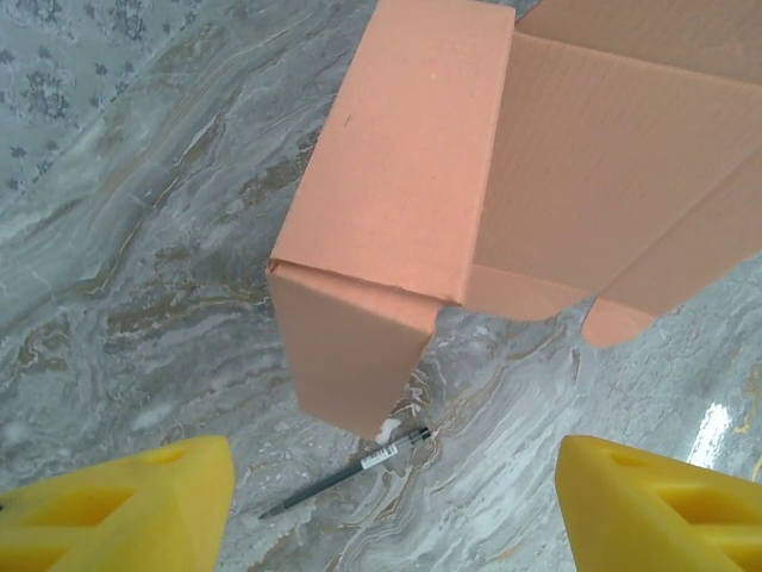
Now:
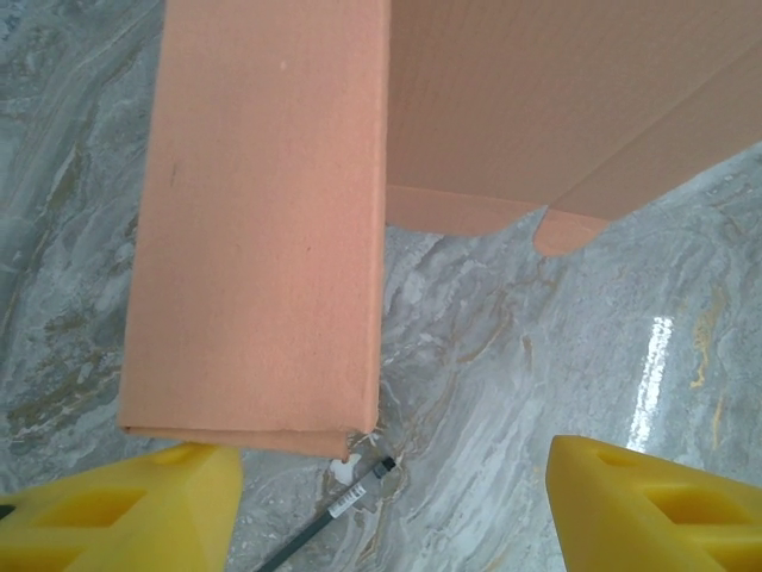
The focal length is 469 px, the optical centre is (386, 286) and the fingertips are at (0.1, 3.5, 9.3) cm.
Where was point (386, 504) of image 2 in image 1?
[414, 472]
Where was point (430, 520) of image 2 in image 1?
[453, 496]
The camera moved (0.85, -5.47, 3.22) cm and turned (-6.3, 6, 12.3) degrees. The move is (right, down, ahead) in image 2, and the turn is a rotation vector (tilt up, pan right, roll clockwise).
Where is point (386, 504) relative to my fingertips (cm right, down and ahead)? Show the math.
Match in image 1: (414, 472)
Lens distortion: small
With the camera's turn undone = (414, 472) rotated by (6.3, -6, -12.3) degrees = (397, 410)
Disparity in y = 410 - 504 = -94 px
Pixels from centre = 410 - 286 = 124 px
Depth = (focal length × move down - pixels from centre × move ahead) / disparity = (469 × (-5.47) - 124 × 3.22) / (-94) = (-2565.43 - 399.28) / (-94) = -2964.71 / (-94) = 31.5 cm
Right of the camera = (x - centre x) × depth / focal length = (386 - 386) × 31.5 / 469 = 0.0 cm
Down from the camera = (y - centre y) × depth / focal length = (504 - 286) × 31.5 / 469 = 14.6 cm
Offset = (right, down, depth) - fingertips = (0.0, 14.6, 31.5) - (0.1, 3.5, 9.3) = (-0.1, 11.1, 22.2) cm
If I closed now, would that point be between the fingertips? no
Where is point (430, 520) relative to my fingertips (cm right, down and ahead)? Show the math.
Match in image 1: (453, 496)
Lens distortion: small
With the camera's turn undone = (453, 496) rotated by (6.3, -6, -12.3) degrees = (438, 422)
Disparity in y = 422 - 520 = -98 px
Pixels from centre = 422 - 286 = 136 px
Depth = (focal length × move down - pixels from centre × move ahead) / disparity = (469 × (-5.47) - 136 × 3.22) / (-98) = (-2565.43 - 437.92) / (-98) = -3003.35 / (-98) = 30.6 cm
Right of the camera = (x - centre x) × depth / focal length = (430 - 386) × 30.6 / 469 = 2.9 cm
Down from the camera = (y - centre y) × depth / focal length = (520 - 286) × 30.6 / 469 = 15.3 cm
Offset = (right, down, depth) - fingertips = (2.9, 15.3, 30.6) - (0.1, 3.5, 9.3) = (2.8, 11.8, 21.3) cm
If I closed now, would that point be between the fingertips? no
